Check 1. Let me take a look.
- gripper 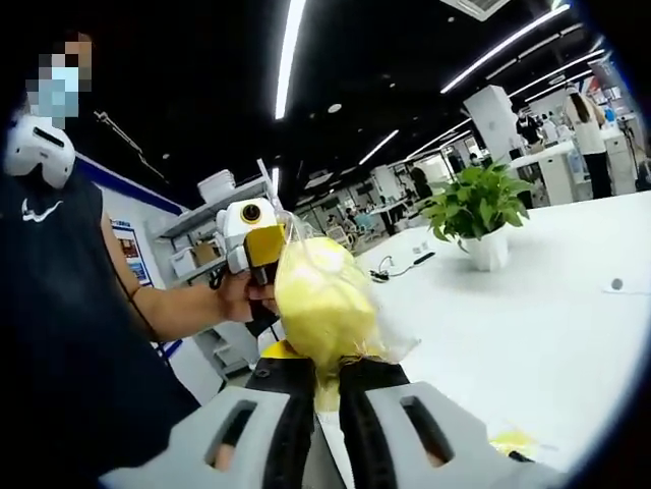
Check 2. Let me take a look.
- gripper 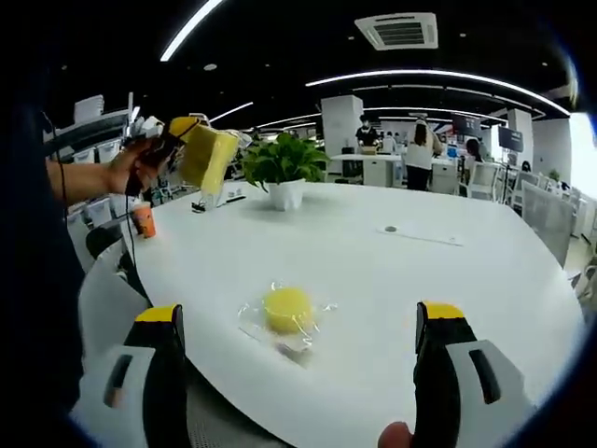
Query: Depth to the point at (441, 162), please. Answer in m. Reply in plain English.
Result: Somewhere near 2.35 metres.
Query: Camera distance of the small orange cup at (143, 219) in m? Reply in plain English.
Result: Somewhere near 0.67 metres.
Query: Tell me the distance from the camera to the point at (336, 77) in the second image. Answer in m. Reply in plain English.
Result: Roughly 3.34 metres.
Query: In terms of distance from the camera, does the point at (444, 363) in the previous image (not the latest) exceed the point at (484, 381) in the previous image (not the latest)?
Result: Yes.
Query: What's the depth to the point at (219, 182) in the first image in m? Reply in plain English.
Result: Close to 2.12 metres.
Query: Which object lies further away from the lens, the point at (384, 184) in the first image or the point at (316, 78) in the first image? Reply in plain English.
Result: The point at (384, 184) in the first image is the farther one.
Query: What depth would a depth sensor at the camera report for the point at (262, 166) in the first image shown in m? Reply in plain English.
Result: I'd say 2.06 metres.
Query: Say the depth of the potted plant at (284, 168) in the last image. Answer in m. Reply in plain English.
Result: Maybe 0.73 metres.
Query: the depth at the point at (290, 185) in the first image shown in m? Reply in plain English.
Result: The depth is 5.58 metres.
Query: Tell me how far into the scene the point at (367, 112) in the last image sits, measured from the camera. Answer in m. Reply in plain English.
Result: Approximately 5.73 metres.
